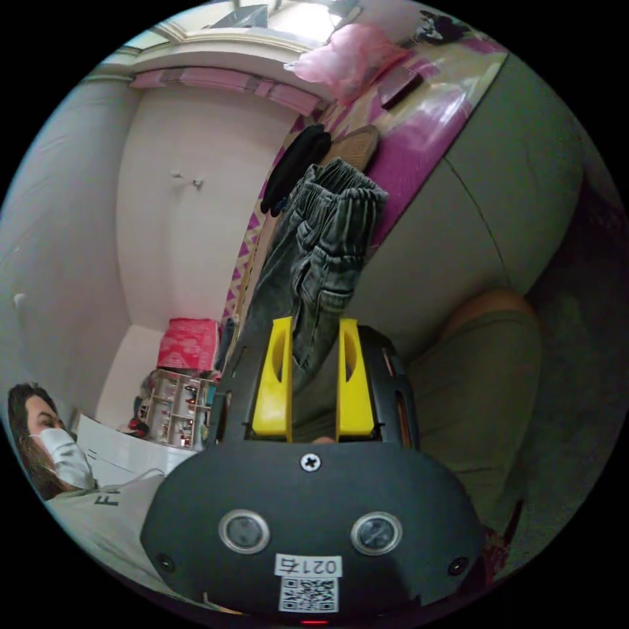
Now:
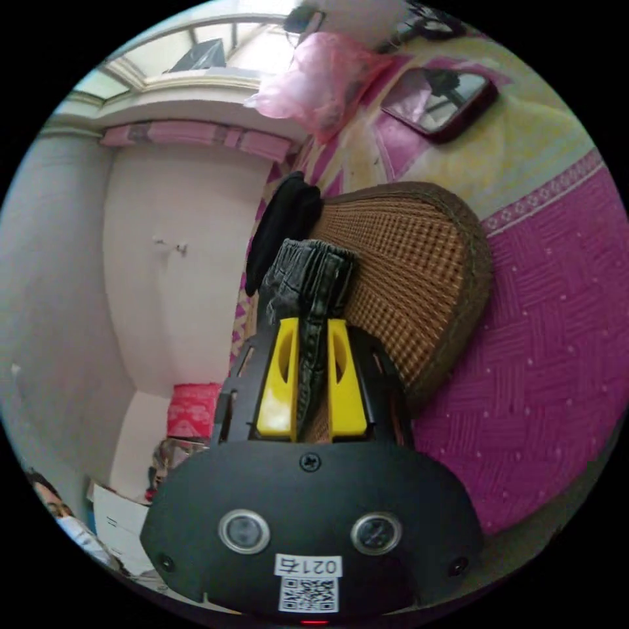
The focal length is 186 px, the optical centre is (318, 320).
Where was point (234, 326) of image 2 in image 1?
[237, 264]
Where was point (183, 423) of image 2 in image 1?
[174, 355]
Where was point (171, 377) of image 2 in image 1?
[168, 310]
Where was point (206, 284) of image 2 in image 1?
[215, 220]
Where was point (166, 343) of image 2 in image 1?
[168, 275]
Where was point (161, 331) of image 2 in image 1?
[165, 263]
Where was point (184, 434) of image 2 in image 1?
[174, 365]
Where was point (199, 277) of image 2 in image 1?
[210, 212]
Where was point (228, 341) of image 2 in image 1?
[228, 279]
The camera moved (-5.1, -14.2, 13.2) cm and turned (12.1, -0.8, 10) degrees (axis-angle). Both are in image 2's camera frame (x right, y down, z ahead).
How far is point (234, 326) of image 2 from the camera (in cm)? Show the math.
Match in image 1: (237, 264)
Lens distortion: too large to triangulate
Depth ≈ 246.0 cm
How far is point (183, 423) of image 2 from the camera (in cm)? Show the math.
Match in image 1: (174, 355)
Lens distortion: too large to triangulate
Depth ≈ 234.3 cm
